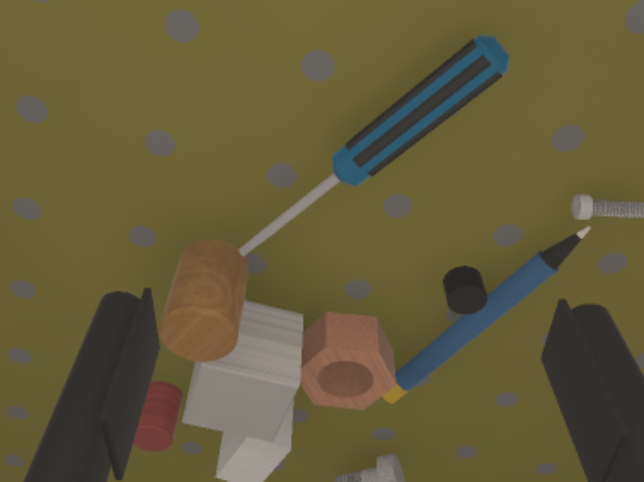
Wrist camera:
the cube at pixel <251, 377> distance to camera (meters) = 0.247
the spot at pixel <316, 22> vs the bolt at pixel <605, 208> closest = spot at pixel <316, 22>
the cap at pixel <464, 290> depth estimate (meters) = 0.254
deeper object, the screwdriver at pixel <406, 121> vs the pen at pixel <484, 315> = pen
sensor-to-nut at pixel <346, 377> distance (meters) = 0.293
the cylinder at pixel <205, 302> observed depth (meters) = 0.227
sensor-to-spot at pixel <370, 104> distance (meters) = 0.216
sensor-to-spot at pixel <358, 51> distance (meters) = 0.203
